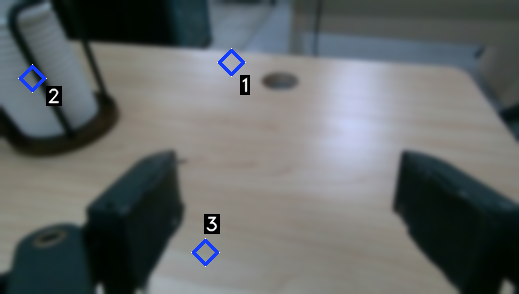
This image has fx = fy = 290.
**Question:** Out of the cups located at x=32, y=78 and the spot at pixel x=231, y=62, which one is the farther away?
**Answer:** the spot at pixel x=231, y=62

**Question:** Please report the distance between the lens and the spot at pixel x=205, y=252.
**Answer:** approx. 19.6 cm

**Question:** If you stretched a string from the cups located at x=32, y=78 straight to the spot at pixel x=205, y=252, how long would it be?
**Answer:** approx. 21.1 cm

